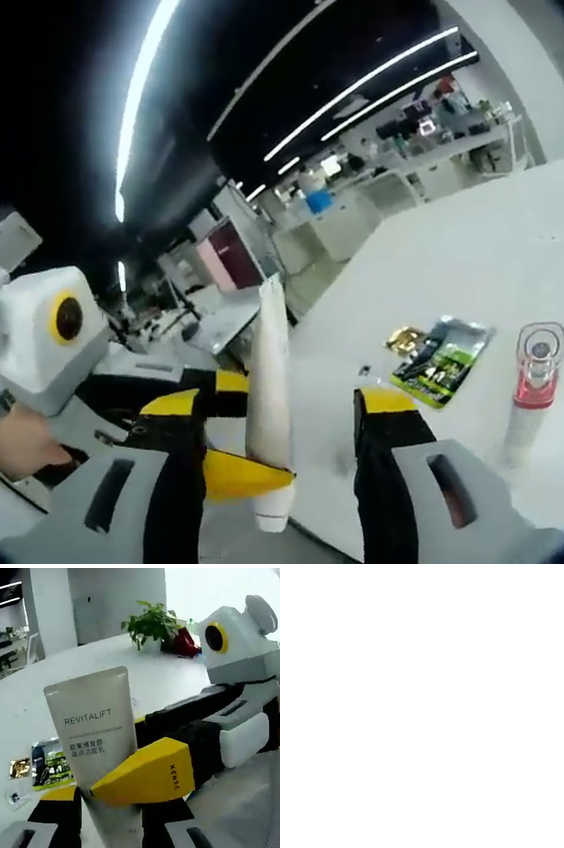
Given the white tube near (95, 743) and point (109, 615), the farther one from the lens is point (109, 615).
Point (136, 598) lies at roughly 226.6 centimeters from the camera.
Between the potted plant near (154, 622) and point (229, 663), the distance is 87.5 centimeters.
The potted plant near (154, 622) appears at a camera distance of 84.9 centimeters.
